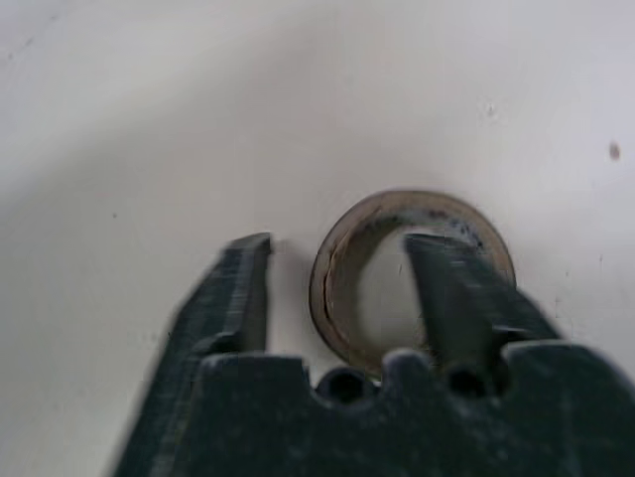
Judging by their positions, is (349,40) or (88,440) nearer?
(88,440)

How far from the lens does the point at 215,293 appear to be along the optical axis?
0.07 metres

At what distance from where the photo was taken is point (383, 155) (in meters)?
0.12

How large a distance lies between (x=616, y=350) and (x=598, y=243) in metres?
0.03

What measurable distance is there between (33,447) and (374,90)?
0.456ft

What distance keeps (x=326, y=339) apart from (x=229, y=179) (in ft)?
0.18

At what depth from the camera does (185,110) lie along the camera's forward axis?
12.3 cm

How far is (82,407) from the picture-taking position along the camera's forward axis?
104 mm

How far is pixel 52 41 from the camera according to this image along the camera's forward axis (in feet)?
0.42

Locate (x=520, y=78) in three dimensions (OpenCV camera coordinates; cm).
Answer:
(6.6, -4.9, 12.3)

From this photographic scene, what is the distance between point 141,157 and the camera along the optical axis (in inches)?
4.72

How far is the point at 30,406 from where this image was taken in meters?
0.10

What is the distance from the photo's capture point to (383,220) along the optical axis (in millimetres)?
112

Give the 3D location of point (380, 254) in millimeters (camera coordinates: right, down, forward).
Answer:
(19, 6, 111)

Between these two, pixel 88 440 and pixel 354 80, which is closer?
pixel 88 440

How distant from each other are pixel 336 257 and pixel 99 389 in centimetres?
7.4

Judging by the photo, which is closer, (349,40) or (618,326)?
(618,326)

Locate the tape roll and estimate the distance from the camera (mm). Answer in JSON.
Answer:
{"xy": [340, 260], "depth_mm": 110}
